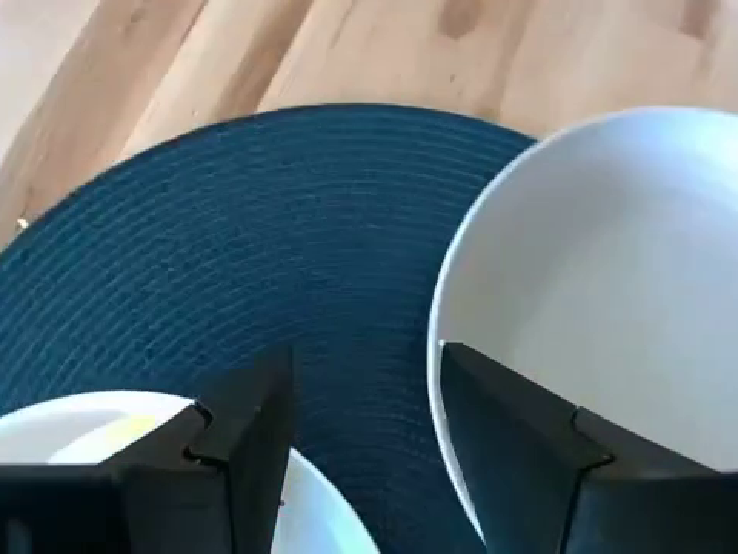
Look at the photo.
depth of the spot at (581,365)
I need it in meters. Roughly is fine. 0.21 meters
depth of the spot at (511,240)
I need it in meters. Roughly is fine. 0.21 meters
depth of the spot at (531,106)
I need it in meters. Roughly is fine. 0.24 meters
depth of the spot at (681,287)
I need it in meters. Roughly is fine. 0.23 meters
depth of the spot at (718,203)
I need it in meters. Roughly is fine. 0.23 meters
